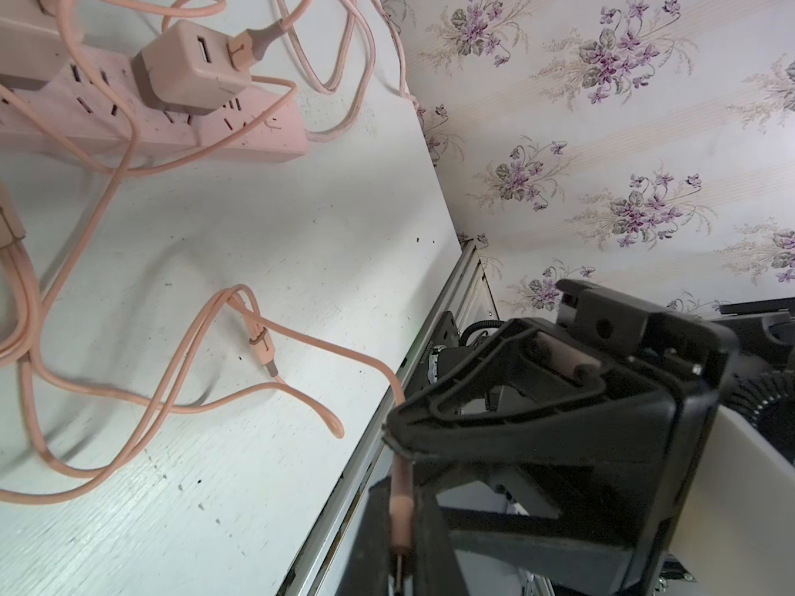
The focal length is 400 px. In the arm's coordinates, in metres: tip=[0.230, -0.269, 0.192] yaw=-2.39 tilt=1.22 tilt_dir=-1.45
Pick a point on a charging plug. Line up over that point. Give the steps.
Charging plug: at (400, 516)
Spot straight below the gripper: (70, 486)
Offset right in the image ~ -0.012 m (as if seen from straight overhead; perspective puts the point's pixel right of the landing spot)
Offset up in the image ~ 0.000 m
Image right, in the arm's axes = (cos(yaw), sin(yaw)) = (cos(-2.39), sin(-2.39)) = (-0.731, -0.683)
Image up, in the arm's axes = (-sin(yaw), cos(yaw)) = (0.683, -0.731)
Move = offset right * image right + offset up * image up = -0.012 * (-0.731, -0.683) + 0.000 * (0.683, -0.731) = (0.009, 0.008) m
New position = tip + move = (0.230, -0.269) + (0.009, 0.008) = (0.239, -0.261) m
Distance to move = sqrt(0.009**2 + 0.008**2) = 0.012 m
Lined up to begin with (within 0.02 m)? 0.012 < 0.02, so yes
